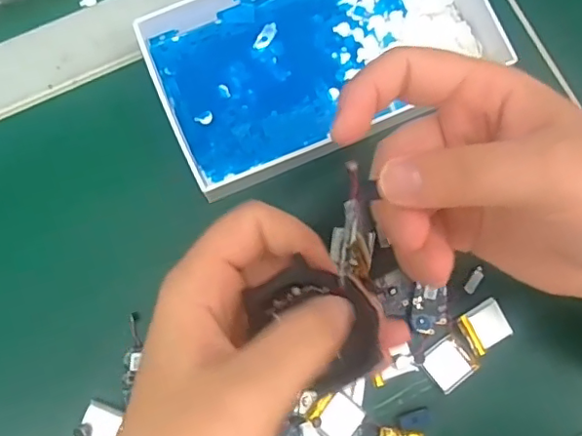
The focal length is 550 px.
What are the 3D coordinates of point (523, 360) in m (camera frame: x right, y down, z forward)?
(0.116, 0.070, 0.273)

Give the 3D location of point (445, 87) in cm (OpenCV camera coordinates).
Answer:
(5.5, -4.7, 19.4)

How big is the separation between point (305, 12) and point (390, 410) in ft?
0.707

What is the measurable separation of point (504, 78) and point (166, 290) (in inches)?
5.60

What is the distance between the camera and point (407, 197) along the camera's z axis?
178 millimetres

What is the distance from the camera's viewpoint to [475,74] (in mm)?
193

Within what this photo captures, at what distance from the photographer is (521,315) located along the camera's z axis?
272mm

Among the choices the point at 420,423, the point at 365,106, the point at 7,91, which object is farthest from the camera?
the point at 7,91

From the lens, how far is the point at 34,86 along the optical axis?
0.972 ft

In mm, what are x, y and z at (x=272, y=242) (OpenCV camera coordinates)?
(-7, 9, 208)

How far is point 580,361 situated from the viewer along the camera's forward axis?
0.882ft

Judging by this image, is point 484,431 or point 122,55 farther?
point 122,55

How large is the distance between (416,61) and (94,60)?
0.188 meters

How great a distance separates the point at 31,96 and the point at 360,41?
0.594 ft

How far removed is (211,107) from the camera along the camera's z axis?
291 mm

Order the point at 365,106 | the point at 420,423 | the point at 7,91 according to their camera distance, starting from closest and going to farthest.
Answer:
the point at 365,106 < the point at 420,423 < the point at 7,91

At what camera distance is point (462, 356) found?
0.269 meters

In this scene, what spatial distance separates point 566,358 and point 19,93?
31.5cm

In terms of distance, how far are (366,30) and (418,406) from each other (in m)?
0.199

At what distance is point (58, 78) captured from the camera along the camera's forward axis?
298 mm

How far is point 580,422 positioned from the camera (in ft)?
0.881

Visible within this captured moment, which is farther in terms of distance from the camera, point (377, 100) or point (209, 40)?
point (209, 40)

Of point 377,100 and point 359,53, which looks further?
point 359,53
